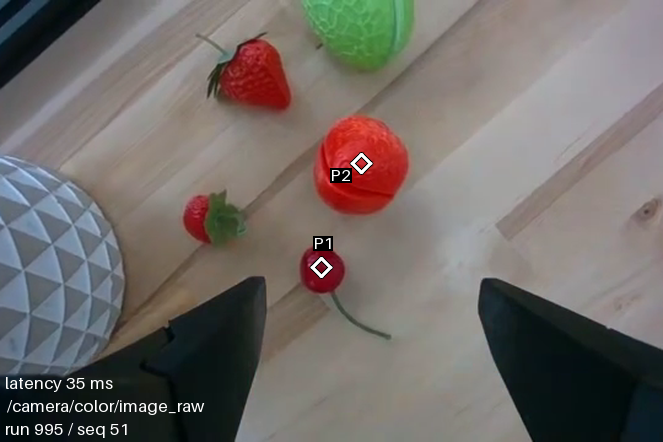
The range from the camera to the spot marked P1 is 0.19 m.
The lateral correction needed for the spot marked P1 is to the left.
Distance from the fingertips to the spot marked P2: 0.08 m.
